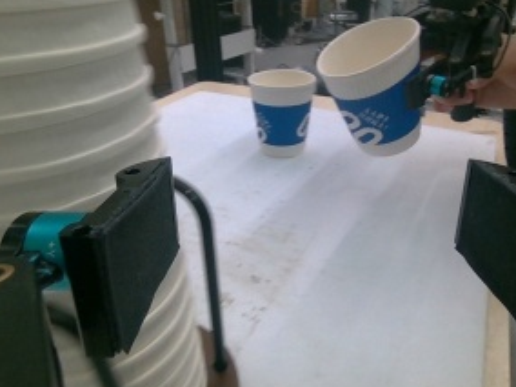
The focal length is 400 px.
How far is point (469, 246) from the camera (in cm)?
9.3
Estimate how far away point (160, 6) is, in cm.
218.6
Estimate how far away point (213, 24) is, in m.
1.452
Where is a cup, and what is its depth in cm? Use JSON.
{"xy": [382, 111], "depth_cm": 30.9}
